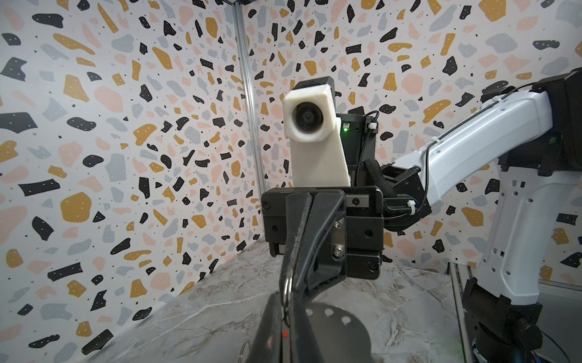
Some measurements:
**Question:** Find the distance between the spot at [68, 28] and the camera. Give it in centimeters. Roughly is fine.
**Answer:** About 47 centimeters.

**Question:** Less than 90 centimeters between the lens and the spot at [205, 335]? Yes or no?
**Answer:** Yes.

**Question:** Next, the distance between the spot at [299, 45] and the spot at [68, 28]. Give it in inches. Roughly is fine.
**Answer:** About 26 inches, straight-line.

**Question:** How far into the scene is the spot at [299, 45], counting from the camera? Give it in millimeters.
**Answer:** I'd say 773 millimeters.

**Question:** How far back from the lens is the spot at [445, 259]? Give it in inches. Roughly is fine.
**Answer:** I'd say 26 inches.

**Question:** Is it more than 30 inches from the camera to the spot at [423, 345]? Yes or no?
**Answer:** No.

